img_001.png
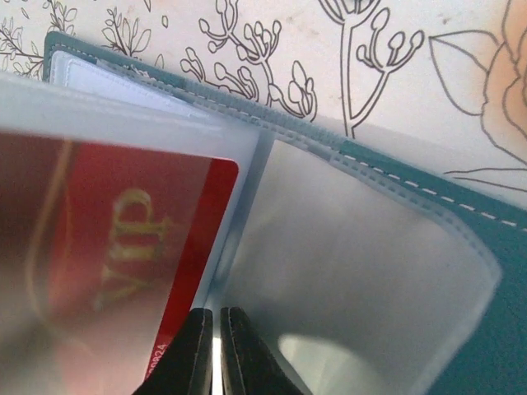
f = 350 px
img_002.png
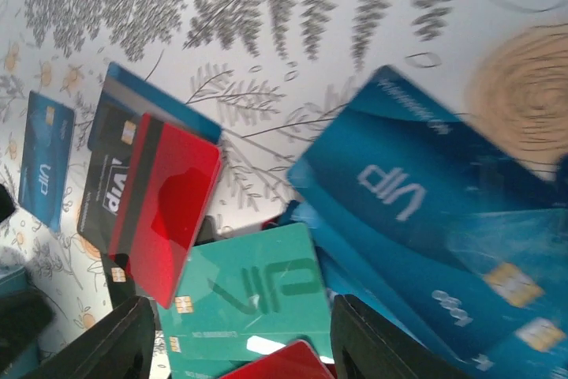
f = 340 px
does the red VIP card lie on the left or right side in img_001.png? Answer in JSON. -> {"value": "left"}
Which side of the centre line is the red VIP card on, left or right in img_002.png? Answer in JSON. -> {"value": "left"}
